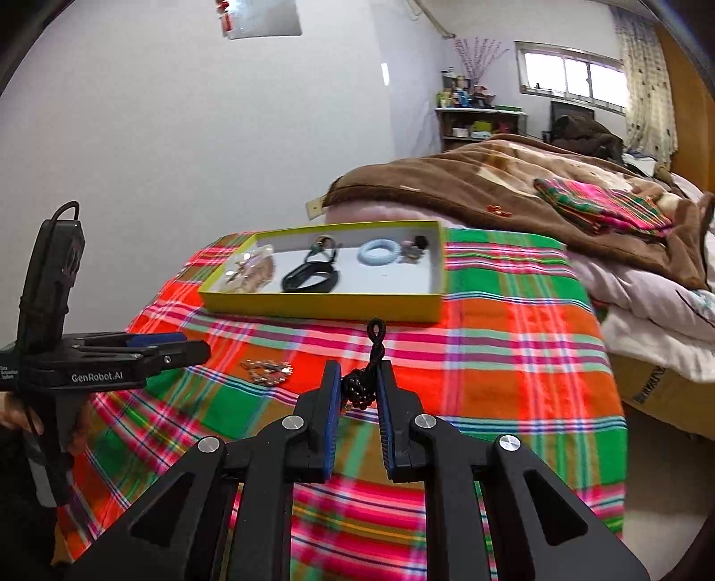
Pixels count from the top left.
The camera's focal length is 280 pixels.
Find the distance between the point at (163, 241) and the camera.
About 31.8 inches
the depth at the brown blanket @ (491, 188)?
About 21.7 inches
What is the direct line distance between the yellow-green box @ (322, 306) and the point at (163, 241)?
About 35.1 inches
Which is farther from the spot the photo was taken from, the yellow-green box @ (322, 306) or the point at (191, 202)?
The point at (191, 202)
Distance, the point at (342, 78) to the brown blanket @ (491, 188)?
About 44.7 inches
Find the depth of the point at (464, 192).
About 20.4 inches
